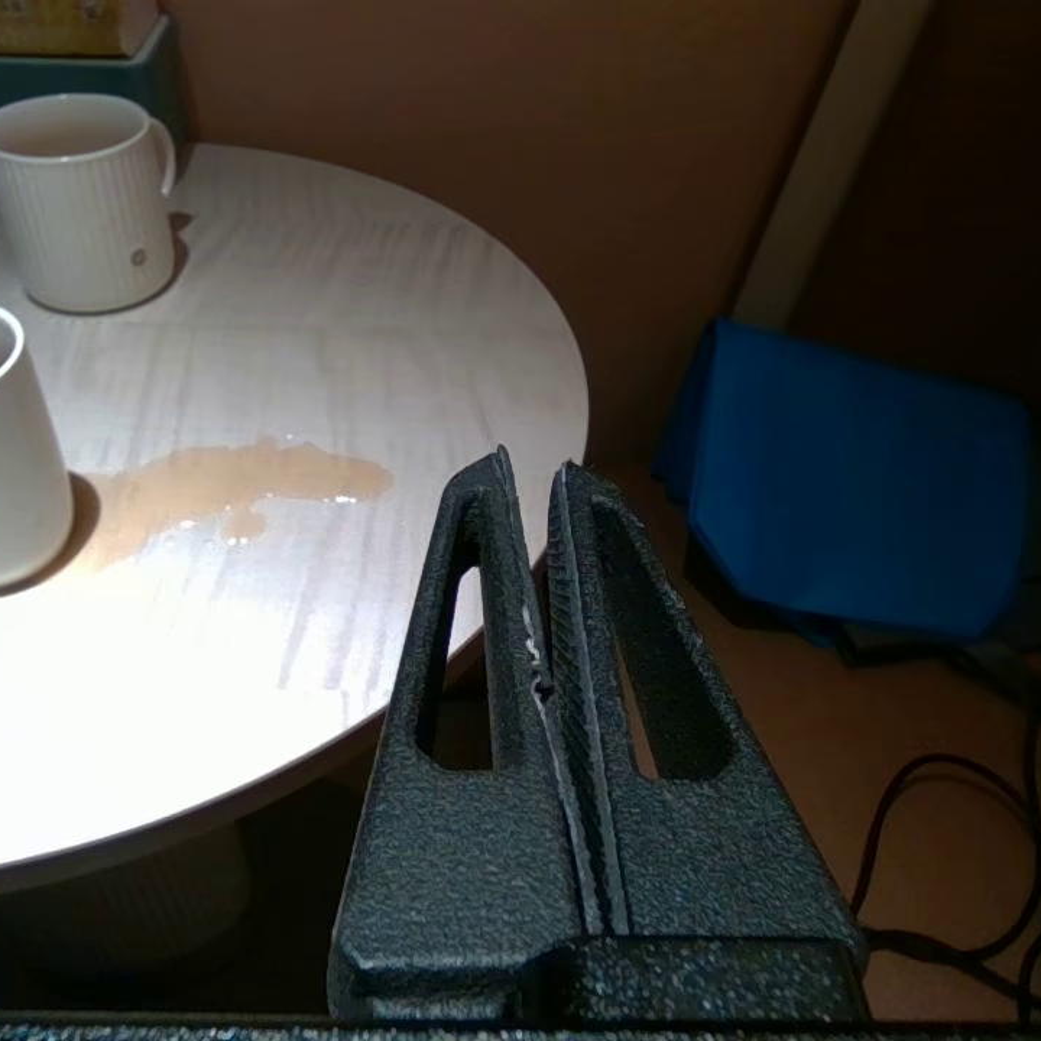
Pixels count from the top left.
- Does a 5 cm opening suffice to grasp the cup seen at x=57, y=127 across its width? Write 1 for yes and 0 for no.
- 0
- How much distance separates the camera from the cup seen at x=57, y=127? Reply in plain English.
- Somewhere near 55.0 cm.
- Camera-to-small handle range? Reply in plain English.
- The camera is 55.7 cm from the small handle.
- Give me the direct distance from the small handle seen at x=166, y=142 to the cup seen at x=57, y=127. Reply in plain English.
- It's about 6.4 cm.
